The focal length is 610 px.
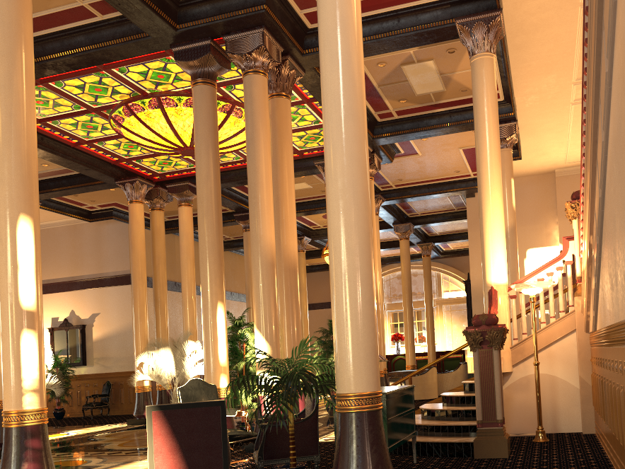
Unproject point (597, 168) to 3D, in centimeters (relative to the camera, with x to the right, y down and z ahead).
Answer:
(259, -62, 556)

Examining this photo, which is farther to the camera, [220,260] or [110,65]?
[110,65]

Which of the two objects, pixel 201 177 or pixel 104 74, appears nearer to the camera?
pixel 201 177

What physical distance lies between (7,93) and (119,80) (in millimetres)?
5299

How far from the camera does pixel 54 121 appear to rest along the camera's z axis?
1307 centimetres

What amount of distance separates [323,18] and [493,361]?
3839 millimetres

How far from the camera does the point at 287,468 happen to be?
476cm

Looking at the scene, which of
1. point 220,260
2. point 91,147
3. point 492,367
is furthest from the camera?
point 91,147

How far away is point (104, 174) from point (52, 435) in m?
6.04

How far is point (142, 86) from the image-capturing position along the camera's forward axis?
38.4 ft

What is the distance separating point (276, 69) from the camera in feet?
33.3

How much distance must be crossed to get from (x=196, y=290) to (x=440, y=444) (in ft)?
57.3

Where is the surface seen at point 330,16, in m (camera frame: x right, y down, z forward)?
(0.14, -1.65, 5.13)

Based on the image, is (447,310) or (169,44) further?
(447,310)

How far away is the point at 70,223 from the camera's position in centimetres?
2095

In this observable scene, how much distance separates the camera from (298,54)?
10.1 metres

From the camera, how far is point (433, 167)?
16694 mm

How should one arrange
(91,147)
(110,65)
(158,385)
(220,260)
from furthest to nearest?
(158,385)
(91,147)
(110,65)
(220,260)

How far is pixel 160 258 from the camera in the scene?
16262 mm

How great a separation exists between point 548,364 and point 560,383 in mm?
309

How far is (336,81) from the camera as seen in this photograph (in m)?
5.02

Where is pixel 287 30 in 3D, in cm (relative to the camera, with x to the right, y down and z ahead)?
(-36, -286, 957)

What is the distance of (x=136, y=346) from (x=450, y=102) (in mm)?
9001
